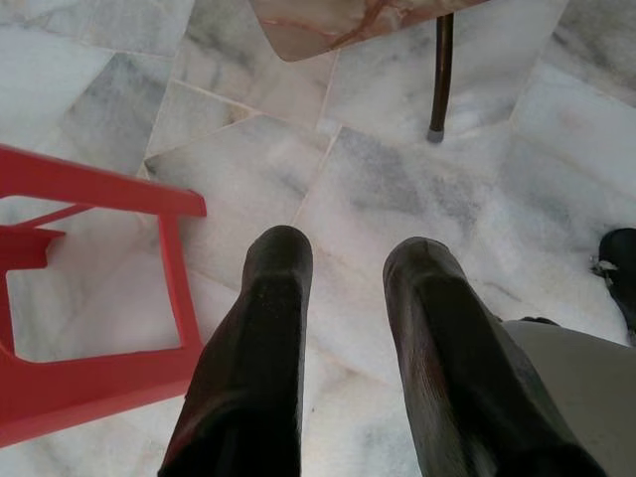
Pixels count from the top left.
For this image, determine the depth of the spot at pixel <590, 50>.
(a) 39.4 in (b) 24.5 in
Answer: b
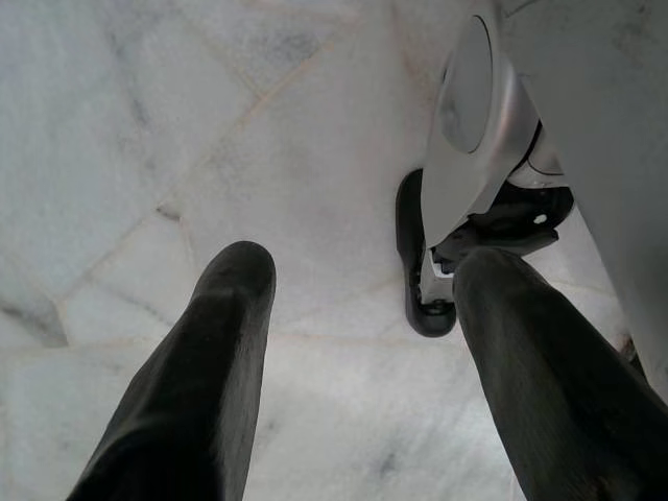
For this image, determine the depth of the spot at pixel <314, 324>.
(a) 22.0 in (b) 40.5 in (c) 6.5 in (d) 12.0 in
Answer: a
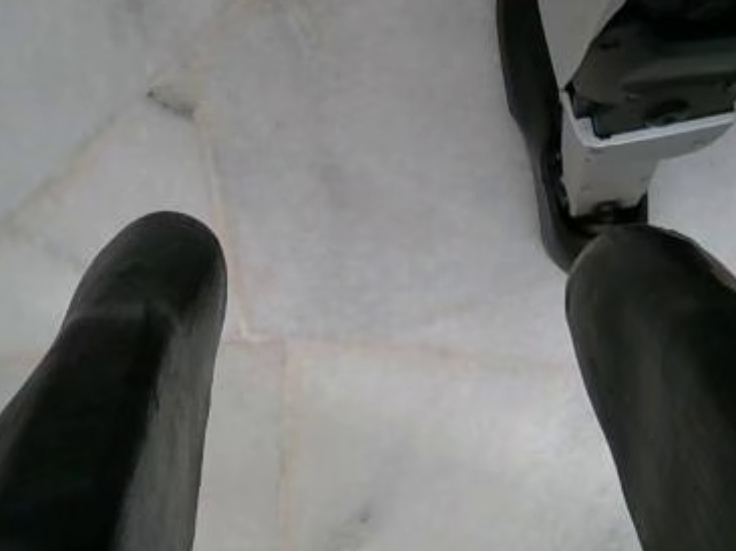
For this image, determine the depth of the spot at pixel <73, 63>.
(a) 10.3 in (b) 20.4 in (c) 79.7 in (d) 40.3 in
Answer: b
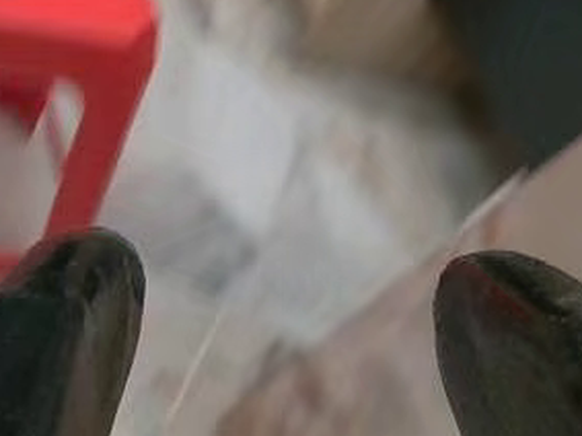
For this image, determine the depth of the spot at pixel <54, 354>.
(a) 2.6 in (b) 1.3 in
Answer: a
